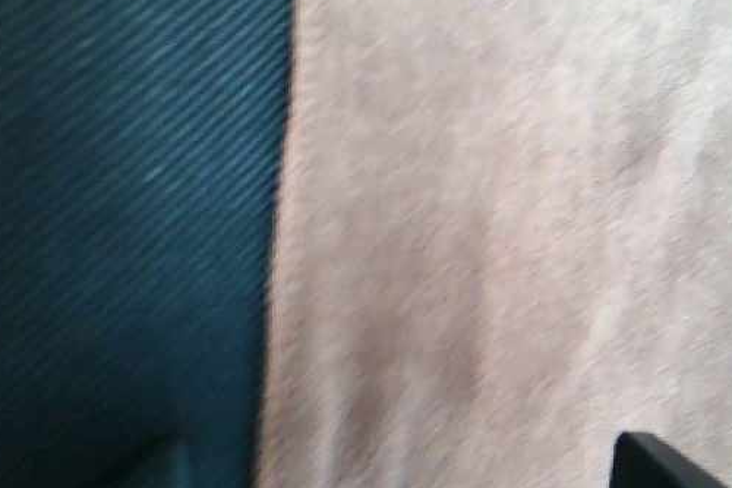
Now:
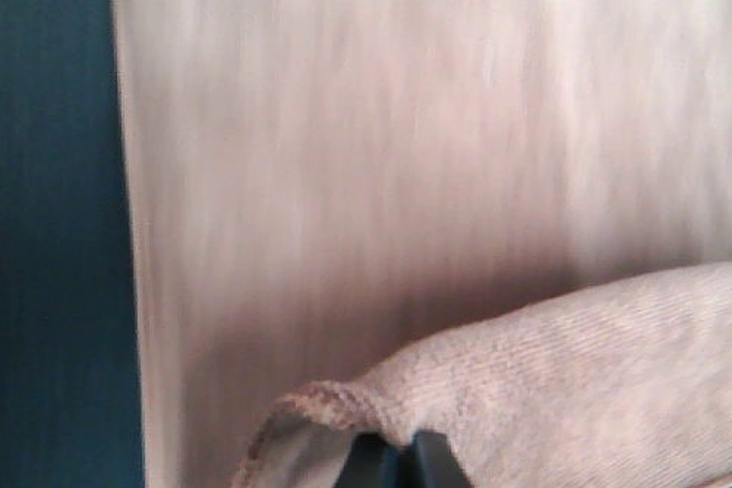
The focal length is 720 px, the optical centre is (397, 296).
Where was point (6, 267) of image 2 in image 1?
out of view
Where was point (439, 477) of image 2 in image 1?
on the gripper
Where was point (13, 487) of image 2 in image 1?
out of view
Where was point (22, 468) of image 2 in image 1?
out of view
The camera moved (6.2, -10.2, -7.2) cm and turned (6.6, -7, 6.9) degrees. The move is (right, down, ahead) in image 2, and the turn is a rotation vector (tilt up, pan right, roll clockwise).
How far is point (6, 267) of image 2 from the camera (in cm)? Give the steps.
In image 1: out of view, so can't triangulate
Depth by eye ≈ 18.3 cm
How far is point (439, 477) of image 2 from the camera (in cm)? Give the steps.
In image 1: it moves with the camera, so can't triangulate
Depth by eye ≈ 9.9 cm
